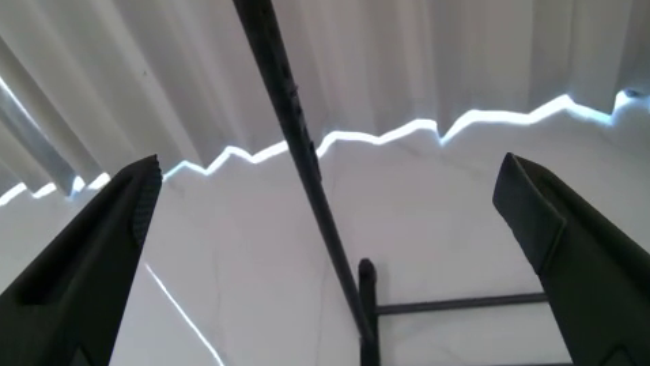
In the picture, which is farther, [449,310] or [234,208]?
[234,208]

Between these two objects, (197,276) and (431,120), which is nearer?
(197,276)

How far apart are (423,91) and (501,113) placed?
234mm

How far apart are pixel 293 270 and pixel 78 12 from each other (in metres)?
0.884

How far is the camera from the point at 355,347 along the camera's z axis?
0.895 m

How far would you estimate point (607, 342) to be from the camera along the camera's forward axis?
0.146m

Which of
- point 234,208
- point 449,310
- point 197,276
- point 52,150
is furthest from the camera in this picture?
point 52,150

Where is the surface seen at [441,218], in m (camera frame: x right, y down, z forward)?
(0.278, 0.084, 1.096)

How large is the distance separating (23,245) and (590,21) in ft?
5.744

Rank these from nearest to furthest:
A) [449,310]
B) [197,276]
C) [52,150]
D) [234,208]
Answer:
1. [449,310]
2. [197,276]
3. [234,208]
4. [52,150]

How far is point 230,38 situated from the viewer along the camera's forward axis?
119.0 cm

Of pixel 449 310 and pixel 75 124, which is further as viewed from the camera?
pixel 75 124

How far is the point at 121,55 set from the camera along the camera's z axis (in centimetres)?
121.7

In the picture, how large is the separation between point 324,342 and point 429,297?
23.8cm

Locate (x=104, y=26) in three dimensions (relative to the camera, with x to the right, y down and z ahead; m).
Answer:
(-0.603, -0.428, 1.161)

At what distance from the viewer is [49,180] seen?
147.6 cm

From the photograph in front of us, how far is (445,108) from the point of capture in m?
1.298

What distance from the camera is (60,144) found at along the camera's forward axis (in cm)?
143.7

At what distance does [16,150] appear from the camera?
1470 mm

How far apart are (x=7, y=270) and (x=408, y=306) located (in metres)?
1.214

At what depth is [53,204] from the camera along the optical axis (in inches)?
58.51

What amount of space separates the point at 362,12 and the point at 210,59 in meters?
0.439

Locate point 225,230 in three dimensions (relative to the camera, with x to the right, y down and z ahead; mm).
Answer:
(-280, 132, 1224)
